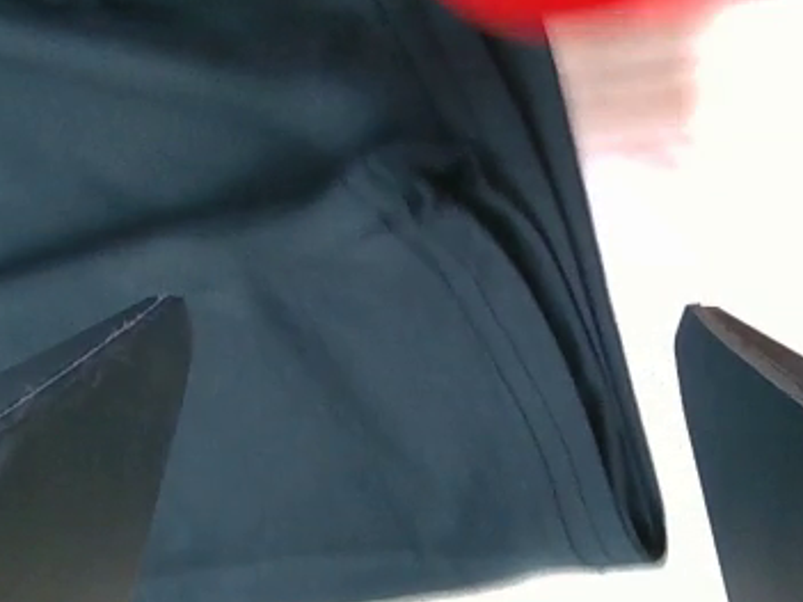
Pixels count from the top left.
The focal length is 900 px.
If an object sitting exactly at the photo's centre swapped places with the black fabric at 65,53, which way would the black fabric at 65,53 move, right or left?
right

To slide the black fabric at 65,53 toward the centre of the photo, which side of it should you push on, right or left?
left

